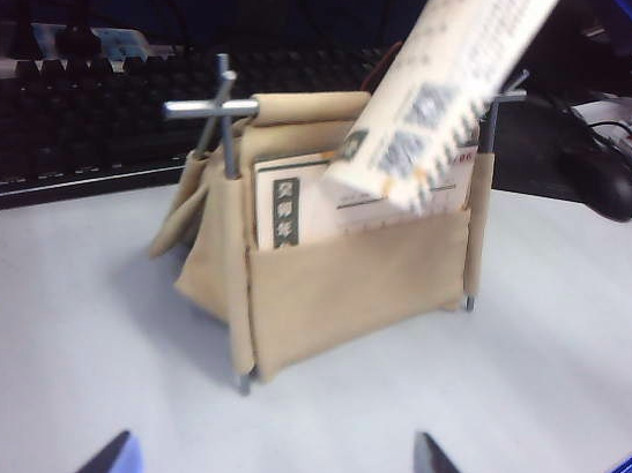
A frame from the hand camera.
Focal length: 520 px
Work out how far the raised page is from the camera's viewpoint. Use a full sentence.
In this image, the depth of the raised page is roughly 21.4 centimetres.
How far should the hand move laterally to line up with the raised page? Use a full sentence.
Seen from the wrist camera, the raised page is offset from the fingertips by 6.5 centimetres right.
